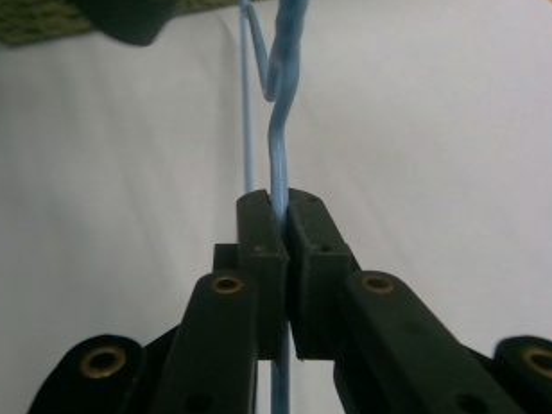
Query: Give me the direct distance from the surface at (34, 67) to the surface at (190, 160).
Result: approx. 13.6 cm
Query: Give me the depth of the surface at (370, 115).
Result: approx. 27.7 cm
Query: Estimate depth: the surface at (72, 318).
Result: approx. 19.2 cm
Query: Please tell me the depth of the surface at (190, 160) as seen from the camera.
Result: approx. 24.2 cm
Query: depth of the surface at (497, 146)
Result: approx. 27.9 cm
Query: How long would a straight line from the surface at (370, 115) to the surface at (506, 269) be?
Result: approx. 12.7 cm
